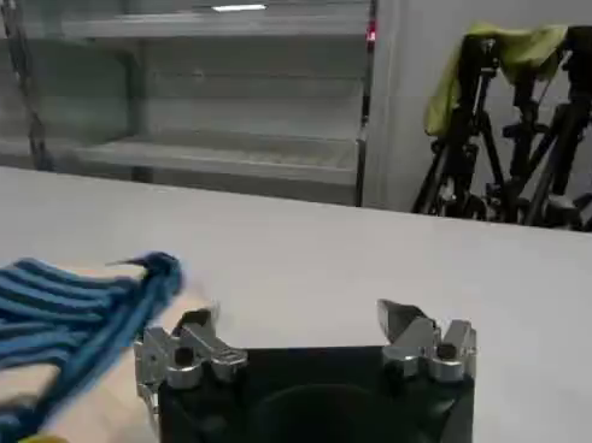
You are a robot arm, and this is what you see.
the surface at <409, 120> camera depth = 1.39 m
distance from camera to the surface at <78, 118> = 1.29 m
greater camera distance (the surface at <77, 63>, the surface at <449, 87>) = the surface at <77, 63>
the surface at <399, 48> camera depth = 1.35 m
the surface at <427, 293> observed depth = 0.38 m
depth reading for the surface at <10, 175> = 0.75 m
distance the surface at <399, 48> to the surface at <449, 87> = 0.39 m
